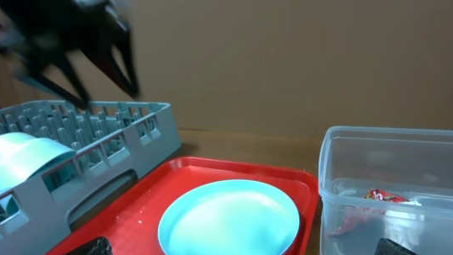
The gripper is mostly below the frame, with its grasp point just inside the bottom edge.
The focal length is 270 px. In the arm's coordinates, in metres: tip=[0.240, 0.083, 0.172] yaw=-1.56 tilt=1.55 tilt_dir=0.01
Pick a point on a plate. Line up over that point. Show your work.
Plate: at (229, 226)
Spot straight below the gripper: below the image
Offset right in the image: about -0.032 m
Offset up in the image: about 0.219 m
Image right, in the arm's axes = (cos(yaw), sin(yaw)) = (cos(-1.56), sin(-1.56)) = (0.011, -1.000)
Image up, in the arm's axes = (-sin(yaw), cos(yaw)) = (1.000, 0.011)
Move = offset right * image right + offset up * image up = -0.032 * (0.011, -1.000) + 0.219 * (1.000, 0.011) = (0.219, 0.034) m
Goal = tip + move = (0.240, 0.083) + (0.219, 0.034) = (0.459, 0.117) m
Length of the move = sqrt(0.219^2 + 0.034^2) = 0.222 m
Lined up already (within 0.02 m)? 0.222 >= 0.02, so no
